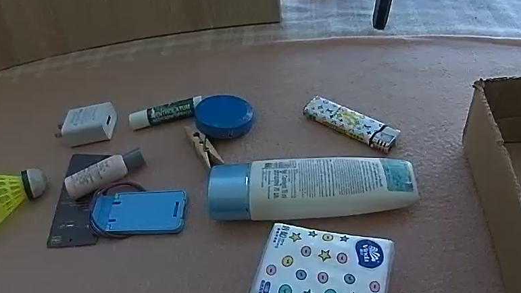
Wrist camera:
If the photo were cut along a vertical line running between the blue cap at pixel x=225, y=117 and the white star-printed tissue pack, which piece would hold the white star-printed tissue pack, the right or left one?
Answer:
right
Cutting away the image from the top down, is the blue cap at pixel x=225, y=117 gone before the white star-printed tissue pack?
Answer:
yes
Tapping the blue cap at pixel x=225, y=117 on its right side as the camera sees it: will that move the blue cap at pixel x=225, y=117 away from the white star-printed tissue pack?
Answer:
yes
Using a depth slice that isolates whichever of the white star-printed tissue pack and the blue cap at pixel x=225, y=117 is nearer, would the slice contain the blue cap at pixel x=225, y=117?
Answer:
no
